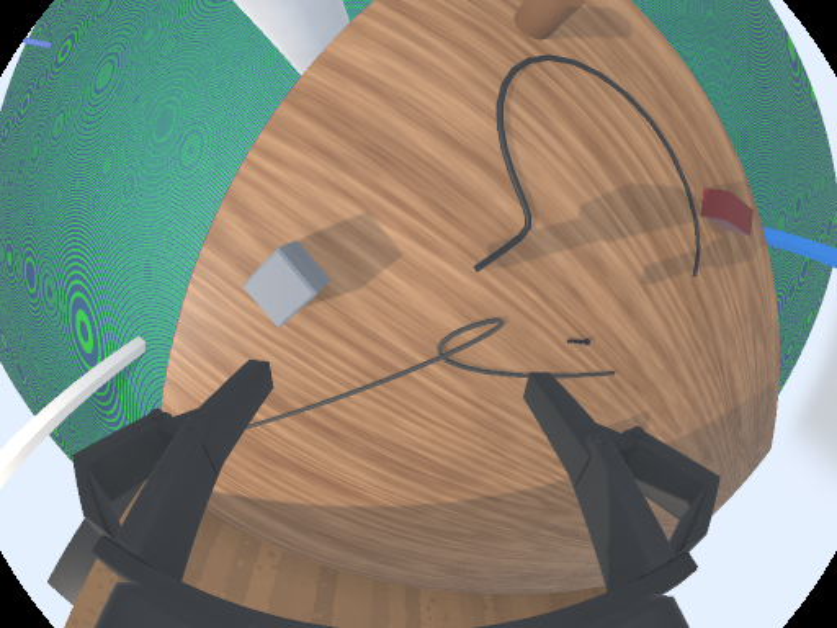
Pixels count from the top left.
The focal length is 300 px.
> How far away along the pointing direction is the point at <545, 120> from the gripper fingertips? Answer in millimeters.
69mm.
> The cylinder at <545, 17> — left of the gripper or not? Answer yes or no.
No.
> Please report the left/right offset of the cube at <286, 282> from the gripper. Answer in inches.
Left 2.2in.
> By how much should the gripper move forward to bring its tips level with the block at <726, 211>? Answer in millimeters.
43mm.
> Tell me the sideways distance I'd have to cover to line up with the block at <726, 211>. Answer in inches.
Right 9.6in.
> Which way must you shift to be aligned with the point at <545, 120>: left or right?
Right.
